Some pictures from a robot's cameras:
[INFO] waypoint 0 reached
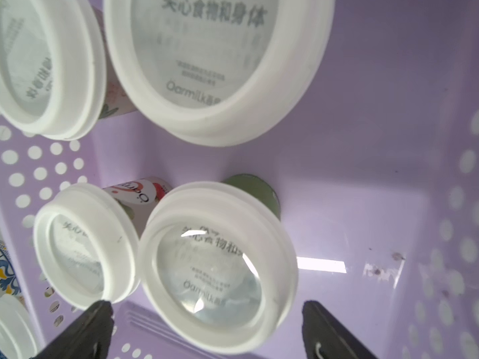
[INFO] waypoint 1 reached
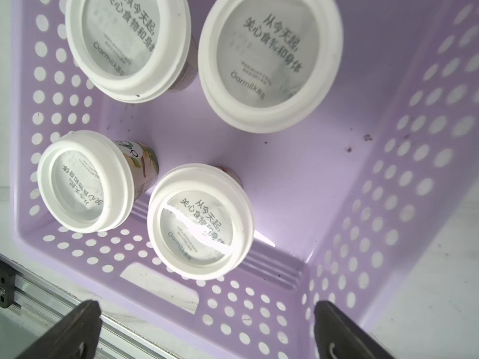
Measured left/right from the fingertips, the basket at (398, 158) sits 0.119 m to the right.
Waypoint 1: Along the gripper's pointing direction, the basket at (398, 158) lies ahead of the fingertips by 0.071 m.
